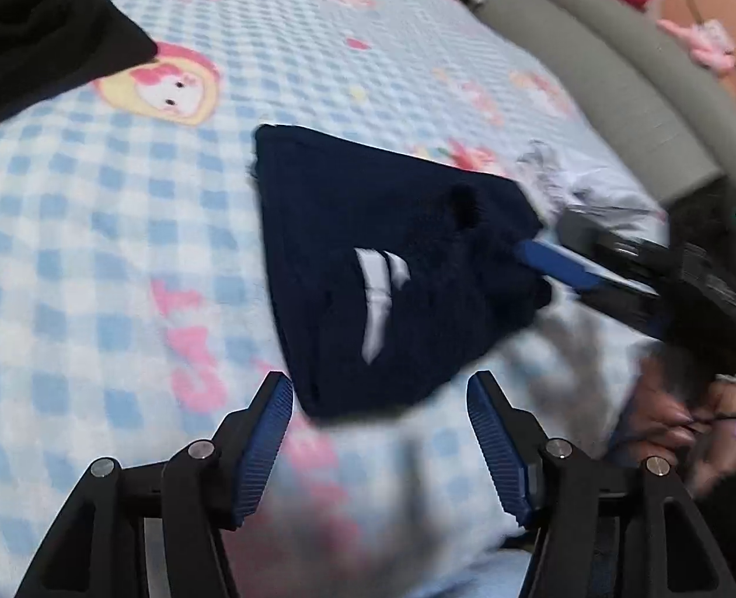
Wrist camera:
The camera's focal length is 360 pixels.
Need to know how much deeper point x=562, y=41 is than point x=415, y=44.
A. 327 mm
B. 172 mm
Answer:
A.
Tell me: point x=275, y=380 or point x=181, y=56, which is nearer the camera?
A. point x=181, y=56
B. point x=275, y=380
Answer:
B.
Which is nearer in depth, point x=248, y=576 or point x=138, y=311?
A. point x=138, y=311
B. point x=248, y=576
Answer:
B.
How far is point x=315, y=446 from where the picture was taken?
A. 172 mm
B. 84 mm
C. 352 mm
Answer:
A.
